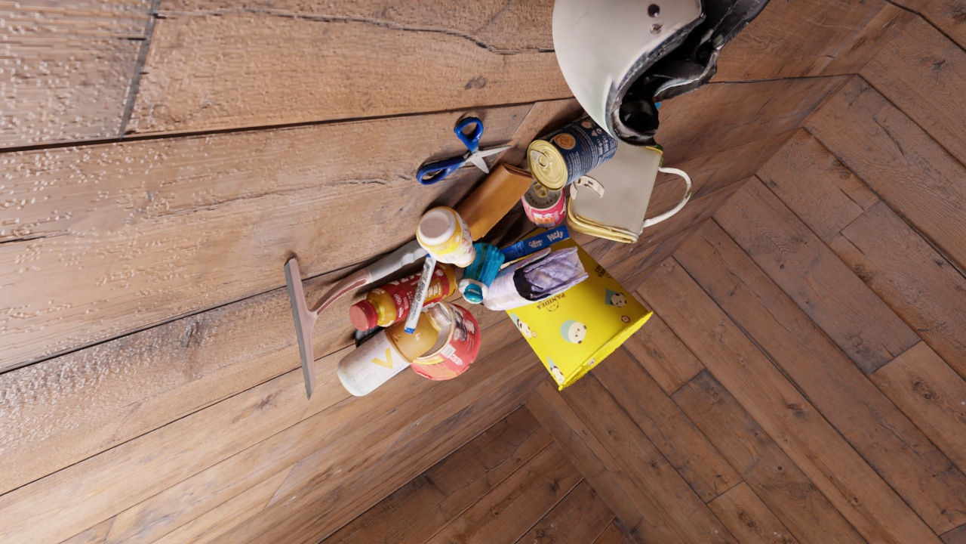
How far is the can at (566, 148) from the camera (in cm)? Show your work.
Edge pixels: (534, 178), (614, 138)
Real size across the view ≈ 12.6 cm
Apparent size = √((614 − 534)² + (178 − 138)²) = 89 px
Focal length ≈ 690 px
Depth = focal length × real size / apparent size = 690 × 12.6 / 89 = 97.7 cm
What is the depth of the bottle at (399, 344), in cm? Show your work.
Edge pixels: (342, 384), (447, 312)
Real size across the view ≈ 19.6 cm
Apparent size = √((447 − 342)² + (384 − 312)²) = 127 px
Depth = focal length × real size / apparent size = 690 × 19.6 / 127 = 106.5 cm
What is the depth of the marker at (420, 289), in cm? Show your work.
Edge pixels: (432, 255), (407, 333)
Real size across the view ≈ 11.5 cm
Apparent size = √((432 − 407)² + (333 − 255)²) = 82 px
Depth = focal length × real size / apparent size = 690 × 11.5 / 82 = 96.8 cm
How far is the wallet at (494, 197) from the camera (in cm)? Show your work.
Edge pixels: (528, 172), (470, 231)
Real size across the view ≈ 11.8 cm
Apparent size = √((528 − 470)² + (231 − 172)²) = 83 px
Depth = focal length × real size / apparent size = 690 × 11.8 / 83 = 98.1 cm
